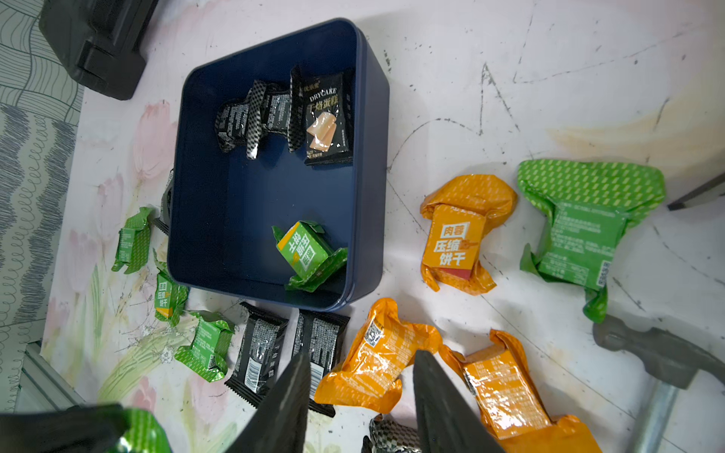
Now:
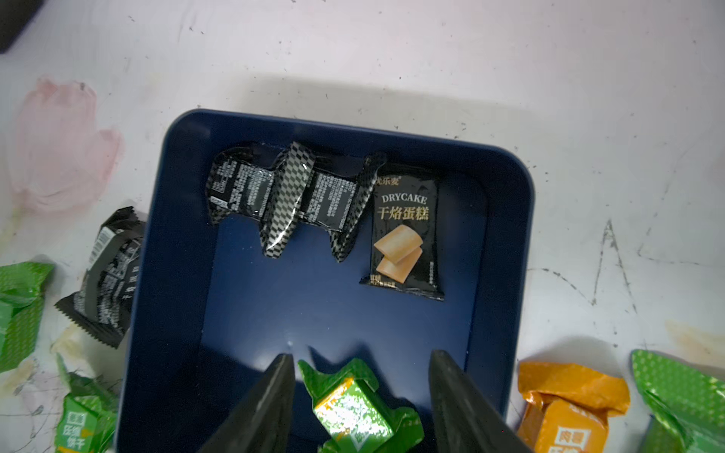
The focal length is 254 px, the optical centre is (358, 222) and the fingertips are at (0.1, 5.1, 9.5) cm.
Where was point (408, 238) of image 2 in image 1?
[327, 119]
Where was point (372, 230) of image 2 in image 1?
[307, 122]
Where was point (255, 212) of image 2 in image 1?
[241, 133]
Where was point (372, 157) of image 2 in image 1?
[295, 71]
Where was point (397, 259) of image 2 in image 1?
[322, 136]
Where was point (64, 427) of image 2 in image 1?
[158, 293]
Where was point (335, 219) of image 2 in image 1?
[283, 122]
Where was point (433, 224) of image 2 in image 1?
[342, 104]
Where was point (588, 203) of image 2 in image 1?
[465, 56]
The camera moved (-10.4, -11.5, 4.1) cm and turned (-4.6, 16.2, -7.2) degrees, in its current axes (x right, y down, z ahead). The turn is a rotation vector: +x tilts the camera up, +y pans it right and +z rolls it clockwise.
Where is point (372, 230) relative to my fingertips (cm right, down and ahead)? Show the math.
Match in image 1: (307, 122)
Lens distortion: small
Without the rotation = (307, 122) rotated by (4.6, -16.2, 7.2) degrees = (239, 75)
Disparity in y = 75 − 230 = -155 px
Pixels from centre = 75 − 222 = -147 px
Depth = (focal length × move down − pixels from centre × move ahead) / disparity = (254 × (-11.5) − (-147) × 4.1) / (-155) = (-2921 − (-602.7)) / (-155) = -2318.3 / (-155) = 15.0 cm
Right of the camera = (x − centre x) × depth / focal length = (372 − 358) × 15.0 / 254 = 0.8 cm
Down from the camera = (y − centre y) × depth / focal length = (230 − 222) × 15.0 / 254 = 0.5 cm
Offset = (right, down, depth) − fingertips = (0.8, 0.5, 15.0) − (0.1, 5.1, 9.5) = (0.7, -4.6, 5.5) cm
Between the fingers? no
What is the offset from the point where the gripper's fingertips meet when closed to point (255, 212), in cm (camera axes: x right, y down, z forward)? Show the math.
Match in image 1: (241, 133)
Lens distortion: small
Without the rotation = (241, 133) rotated by (4.6, -16.2, 7.2) degrees = (148, 66)
Disparity in y = 66 − 212 = -146 px
Pixels from centre = 66 − 222 = -156 px
Depth = (focal length × move down − pixels from centre × move ahead) / disparity = (254 × (-11.5) − (-156) × 4.1) / (-146) = (-2921 − (-639.6)) / (-146) = -2281.4 / (-146) = 15.6 cm
Right of the camera = (x − centre x) × depth / focal length = (255 − 358) × 15.6 / 254 = -6.3 cm
Down from the camera = (y − centre y) × depth / focal length = (212 − 222) × 15.6 / 254 = -0.6 cm
Offset = (right, down, depth) − fingertips = (-6.3, -0.6, 15.6) − (0.1, 5.1, 9.5) = (-6.4, -5.7, 6.1) cm
Between the fingers? no
